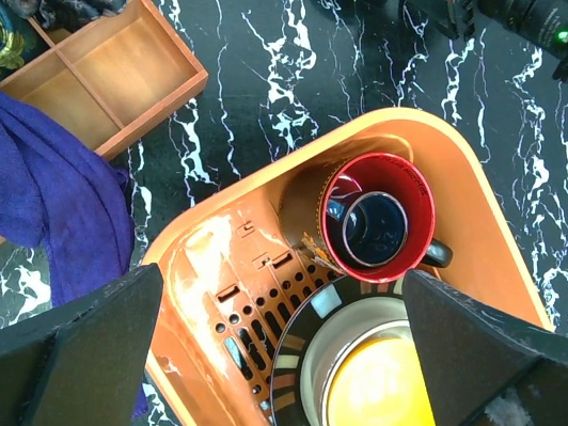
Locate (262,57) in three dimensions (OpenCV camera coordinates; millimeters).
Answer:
(-23, -164, 443)

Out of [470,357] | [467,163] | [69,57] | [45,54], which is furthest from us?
[69,57]

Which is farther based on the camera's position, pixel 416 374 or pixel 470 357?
pixel 416 374

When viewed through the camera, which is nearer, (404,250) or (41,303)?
(404,250)

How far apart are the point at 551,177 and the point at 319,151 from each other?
0.433m

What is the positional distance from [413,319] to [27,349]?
0.110 metres

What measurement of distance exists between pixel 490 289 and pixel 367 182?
0.483ft

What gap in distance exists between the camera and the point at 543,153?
1.800 feet

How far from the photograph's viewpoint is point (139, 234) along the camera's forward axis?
409mm

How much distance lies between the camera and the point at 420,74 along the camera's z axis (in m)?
0.496

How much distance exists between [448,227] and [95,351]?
34.0 centimetres

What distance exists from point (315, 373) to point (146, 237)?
0.208m

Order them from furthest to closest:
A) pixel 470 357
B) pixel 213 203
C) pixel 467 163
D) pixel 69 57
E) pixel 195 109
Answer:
pixel 195 109 > pixel 69 57 > pixel 467 163 > pixel 213 203 > pixel 470 357

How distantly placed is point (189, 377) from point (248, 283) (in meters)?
0.120

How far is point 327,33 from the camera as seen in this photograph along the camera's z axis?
18.26 inches

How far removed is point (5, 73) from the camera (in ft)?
1.128

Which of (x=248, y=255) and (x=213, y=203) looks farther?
(x=248, y=255)

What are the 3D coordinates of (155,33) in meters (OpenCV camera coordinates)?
(-0.124, -0.173, 0.406)

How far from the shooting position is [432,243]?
1.169ft

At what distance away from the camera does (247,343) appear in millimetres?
419

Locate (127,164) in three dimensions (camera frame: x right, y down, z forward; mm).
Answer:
(-152, -46, 407)

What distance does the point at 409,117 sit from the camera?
29.9cm

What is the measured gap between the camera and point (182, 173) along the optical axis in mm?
420
